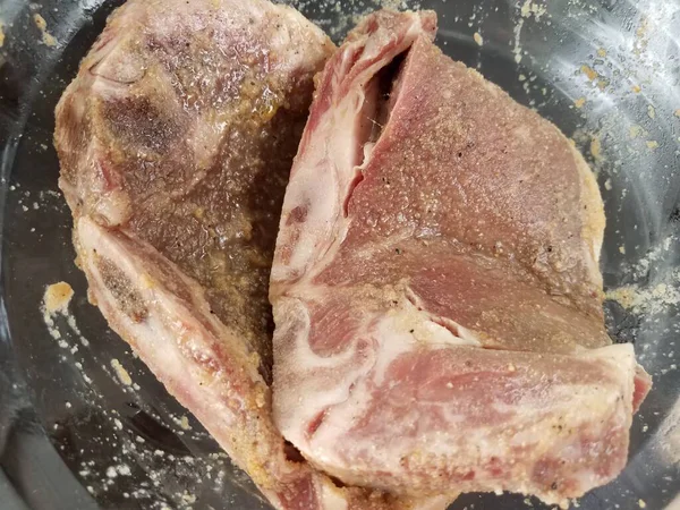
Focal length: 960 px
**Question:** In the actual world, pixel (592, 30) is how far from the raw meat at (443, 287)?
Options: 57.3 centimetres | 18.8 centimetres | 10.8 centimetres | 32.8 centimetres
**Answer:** 18.8 centimetres

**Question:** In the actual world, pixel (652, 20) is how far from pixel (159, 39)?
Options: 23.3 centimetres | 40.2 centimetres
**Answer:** 23.3 centimetres

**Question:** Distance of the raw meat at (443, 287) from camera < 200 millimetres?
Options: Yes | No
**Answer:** No

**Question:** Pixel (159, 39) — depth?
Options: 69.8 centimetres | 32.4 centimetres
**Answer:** 32.4 centimetres

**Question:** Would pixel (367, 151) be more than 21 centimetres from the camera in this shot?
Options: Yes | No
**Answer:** Yes

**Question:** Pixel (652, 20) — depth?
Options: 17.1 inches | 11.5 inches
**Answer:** 17.1 inches

